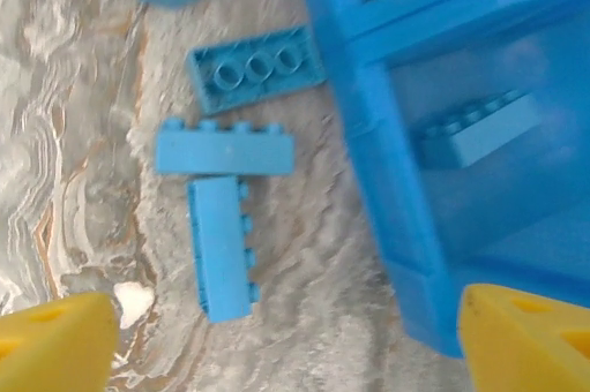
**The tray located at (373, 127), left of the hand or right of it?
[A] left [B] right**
[B]

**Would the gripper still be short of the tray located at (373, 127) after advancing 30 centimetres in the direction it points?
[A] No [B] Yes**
[A]

